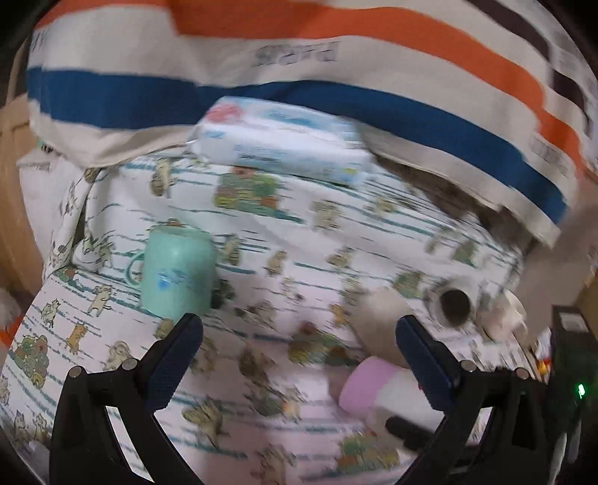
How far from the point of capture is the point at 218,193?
0.239 m

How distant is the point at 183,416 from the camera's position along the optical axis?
0.153 metres

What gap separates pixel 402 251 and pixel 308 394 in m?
0.243

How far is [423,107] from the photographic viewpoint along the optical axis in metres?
0.236

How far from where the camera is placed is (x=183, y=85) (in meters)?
0.197

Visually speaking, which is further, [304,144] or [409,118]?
[409,118]

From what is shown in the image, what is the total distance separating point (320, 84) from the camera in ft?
0.823

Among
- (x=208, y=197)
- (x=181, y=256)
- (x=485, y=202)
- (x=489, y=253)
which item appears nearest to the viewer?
(x=181, y=256)

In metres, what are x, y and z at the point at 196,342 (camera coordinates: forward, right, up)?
(0.097, -0.049, -0.045)

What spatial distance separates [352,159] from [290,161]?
6.8 centimetres

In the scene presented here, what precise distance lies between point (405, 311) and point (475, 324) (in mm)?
336

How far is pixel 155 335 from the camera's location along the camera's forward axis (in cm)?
20.8

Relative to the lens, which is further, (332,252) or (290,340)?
(332,252)

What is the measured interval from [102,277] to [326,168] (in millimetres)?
327

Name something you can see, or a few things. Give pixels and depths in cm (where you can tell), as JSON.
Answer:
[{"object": "striped bag", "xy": [299, 45]}, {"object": "baby wipes pack", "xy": [284, 146], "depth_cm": 21.7}, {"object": "mint green mug", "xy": [176, 277], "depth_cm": 20.9}]

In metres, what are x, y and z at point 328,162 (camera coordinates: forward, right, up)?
(0.233, 0.033, 0.093)

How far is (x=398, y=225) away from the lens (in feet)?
0.973

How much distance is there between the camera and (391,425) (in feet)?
0.404
